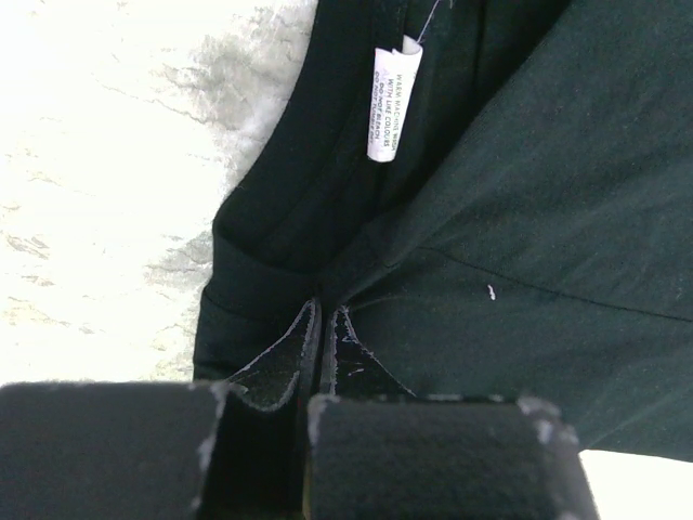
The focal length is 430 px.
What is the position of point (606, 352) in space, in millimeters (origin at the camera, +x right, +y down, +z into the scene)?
(114, 39, 183)

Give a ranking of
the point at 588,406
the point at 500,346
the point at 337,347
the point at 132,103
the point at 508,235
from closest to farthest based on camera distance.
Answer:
the point at 337,347 < the point at 132,103 < the point at 508,235 < the point at 500,346 < the point at 588,406

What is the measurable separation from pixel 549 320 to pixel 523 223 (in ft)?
0.160

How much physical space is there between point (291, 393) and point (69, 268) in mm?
108

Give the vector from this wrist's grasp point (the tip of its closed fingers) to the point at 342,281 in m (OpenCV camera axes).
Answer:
(0.005, -0.011, 0.002)

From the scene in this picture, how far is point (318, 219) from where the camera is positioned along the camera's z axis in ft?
0.473

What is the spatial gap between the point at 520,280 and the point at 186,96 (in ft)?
0.430

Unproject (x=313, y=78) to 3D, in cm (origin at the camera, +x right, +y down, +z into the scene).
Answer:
(-0.9, -5.5, 12.6)

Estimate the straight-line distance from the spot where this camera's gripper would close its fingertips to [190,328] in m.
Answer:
0.053

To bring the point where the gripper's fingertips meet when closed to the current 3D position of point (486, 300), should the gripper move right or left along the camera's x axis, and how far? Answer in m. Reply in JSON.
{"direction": "right", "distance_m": 0.060}

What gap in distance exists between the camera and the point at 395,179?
5.49 inches

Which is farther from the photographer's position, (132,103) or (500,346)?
(500,346)

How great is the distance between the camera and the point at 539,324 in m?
0.171

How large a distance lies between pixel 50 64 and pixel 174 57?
1.31 inches

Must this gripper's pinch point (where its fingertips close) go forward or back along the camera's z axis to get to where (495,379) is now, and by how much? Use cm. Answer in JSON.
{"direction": "forward", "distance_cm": 3.5}

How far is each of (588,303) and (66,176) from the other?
193 millimetres

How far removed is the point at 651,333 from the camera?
0.593ft

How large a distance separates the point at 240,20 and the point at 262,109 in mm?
24

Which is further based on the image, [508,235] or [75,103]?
[508,235]

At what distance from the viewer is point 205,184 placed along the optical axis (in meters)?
0.136

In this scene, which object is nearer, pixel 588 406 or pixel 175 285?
pixel 175 285

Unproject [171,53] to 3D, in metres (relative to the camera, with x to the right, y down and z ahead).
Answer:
(-0.049, -0.059, 0.118)

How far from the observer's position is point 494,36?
12.4 centimetres

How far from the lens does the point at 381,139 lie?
12.7 centimetres

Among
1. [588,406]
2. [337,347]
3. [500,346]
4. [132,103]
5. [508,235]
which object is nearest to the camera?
[337,347]

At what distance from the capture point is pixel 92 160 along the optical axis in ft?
0.418

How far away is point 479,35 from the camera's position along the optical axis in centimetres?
12.4
